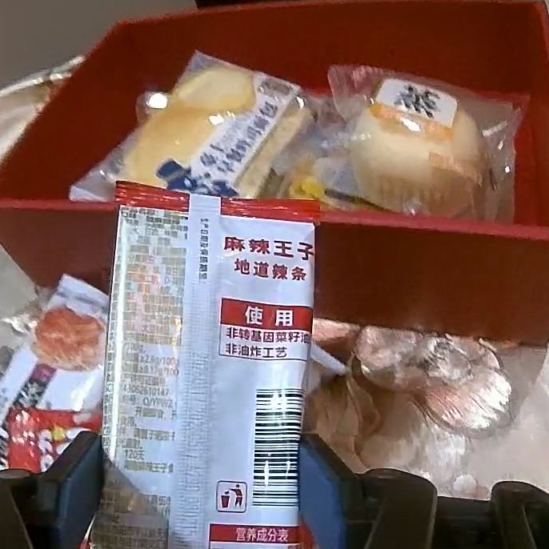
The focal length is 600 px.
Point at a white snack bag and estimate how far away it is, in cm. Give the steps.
Position in the image: (197, 528)
Opposite edges: (105, 397), (302, 412)
Span in the image = √((302 − 105)² + (412 − 397)²) = 198 px
Physical span ≈ 4.7 cm
Depth = focal length × physical span ÷ span in the image = 600 × 4.7 ÷ 198 = 14.2 cm
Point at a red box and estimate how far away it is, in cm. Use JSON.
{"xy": [384, 268], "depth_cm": 22.6}
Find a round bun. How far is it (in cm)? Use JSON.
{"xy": [433, 170], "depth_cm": 22.3}
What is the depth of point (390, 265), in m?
0.222
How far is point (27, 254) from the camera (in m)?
0.320
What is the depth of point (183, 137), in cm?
32.3
